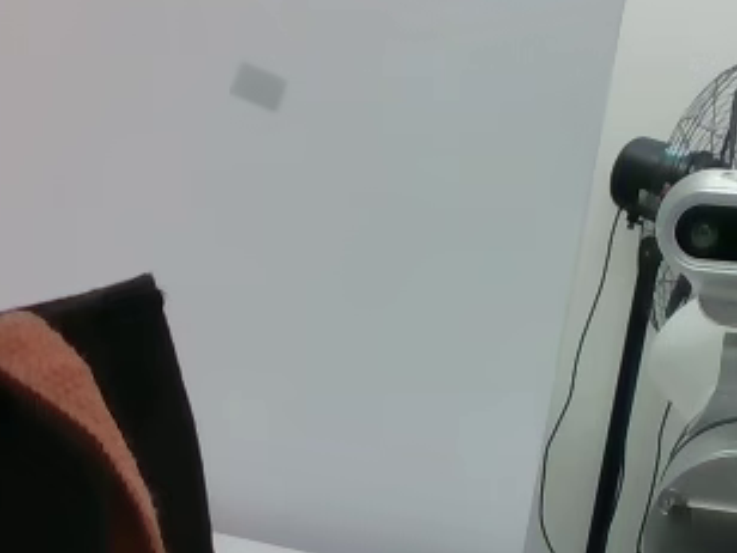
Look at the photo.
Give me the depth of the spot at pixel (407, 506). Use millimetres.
899 millimetres
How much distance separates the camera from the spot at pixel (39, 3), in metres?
0.882 metres
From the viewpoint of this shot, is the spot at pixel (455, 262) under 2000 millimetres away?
Yes
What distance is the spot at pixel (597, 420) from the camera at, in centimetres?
254.4 centimetres
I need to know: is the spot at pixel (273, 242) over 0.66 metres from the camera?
Yes
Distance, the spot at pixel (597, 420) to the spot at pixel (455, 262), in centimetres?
171.7 centimetres
